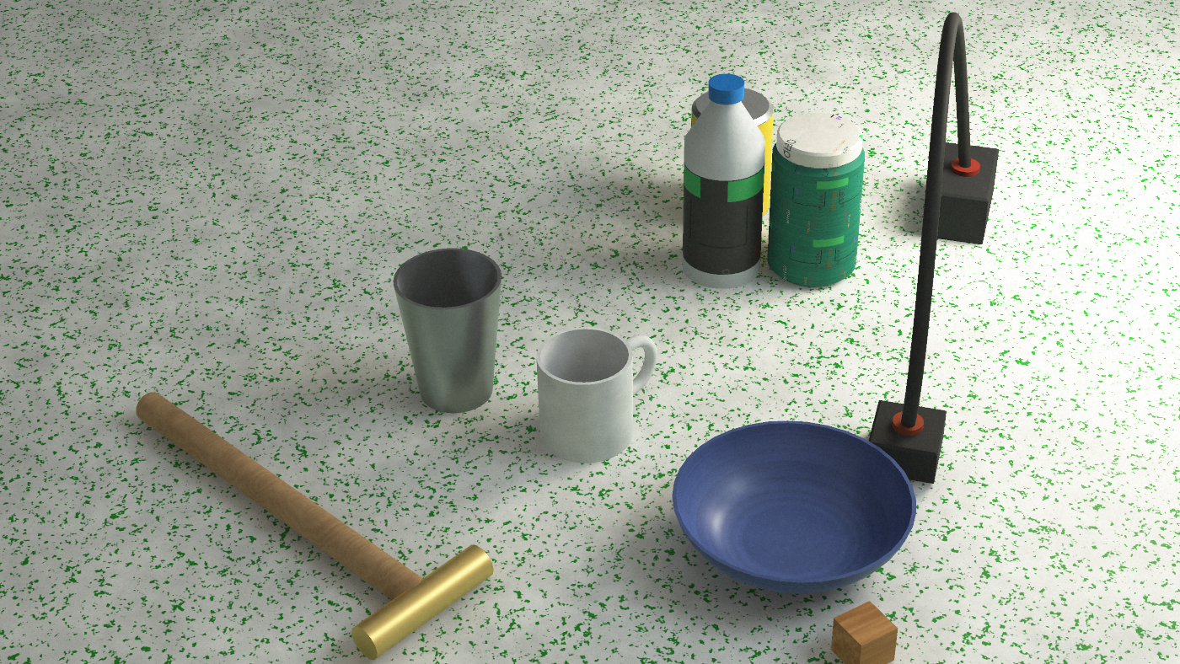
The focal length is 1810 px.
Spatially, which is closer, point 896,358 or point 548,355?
point 548,355

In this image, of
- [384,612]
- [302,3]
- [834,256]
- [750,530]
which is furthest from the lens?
[302,3]

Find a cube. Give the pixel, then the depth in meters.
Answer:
[864, 636], 1.209 meters

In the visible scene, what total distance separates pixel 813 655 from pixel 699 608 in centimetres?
8.9

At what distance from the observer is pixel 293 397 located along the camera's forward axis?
4.852 ft

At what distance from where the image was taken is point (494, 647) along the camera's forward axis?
1249 millimetres

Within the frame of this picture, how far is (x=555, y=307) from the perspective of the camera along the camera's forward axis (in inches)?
61.94

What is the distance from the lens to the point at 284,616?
1.277 meters

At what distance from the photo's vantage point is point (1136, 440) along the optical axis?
4.641 feet

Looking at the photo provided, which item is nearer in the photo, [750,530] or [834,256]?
[750,530]

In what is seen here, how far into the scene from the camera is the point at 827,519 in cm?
134.2

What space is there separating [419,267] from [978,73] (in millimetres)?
743

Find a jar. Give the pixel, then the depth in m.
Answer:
[815,199], 1.531 m

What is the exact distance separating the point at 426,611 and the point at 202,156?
27.85 inches

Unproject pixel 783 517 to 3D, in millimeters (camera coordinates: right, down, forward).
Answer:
(144, 138, 1344)

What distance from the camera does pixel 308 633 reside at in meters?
1.264

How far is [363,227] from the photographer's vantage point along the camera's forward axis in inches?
66.25

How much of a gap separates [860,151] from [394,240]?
435mm

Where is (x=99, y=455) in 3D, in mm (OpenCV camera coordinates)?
(-386, 97, 1424)
